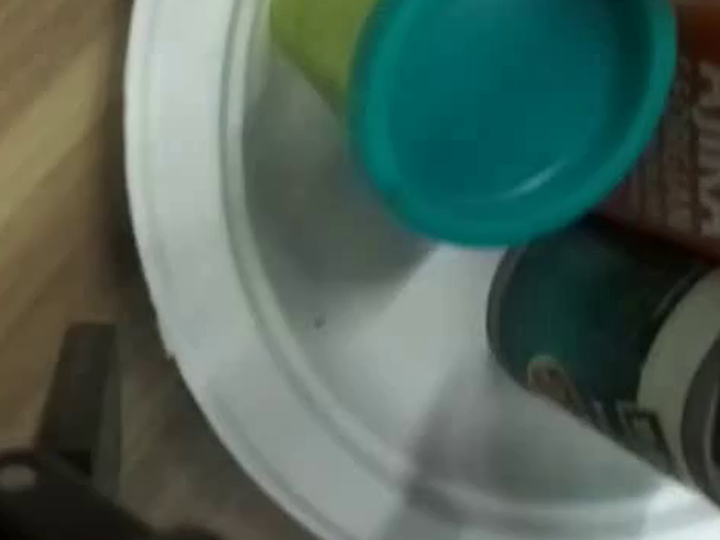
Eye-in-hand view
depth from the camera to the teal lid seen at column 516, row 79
167 millimetres
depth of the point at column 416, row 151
165 millimetres
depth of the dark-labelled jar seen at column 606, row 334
213 millimetres
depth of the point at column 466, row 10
160 millimetres
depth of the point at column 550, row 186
175 millimetres
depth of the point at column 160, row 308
189 millimetres
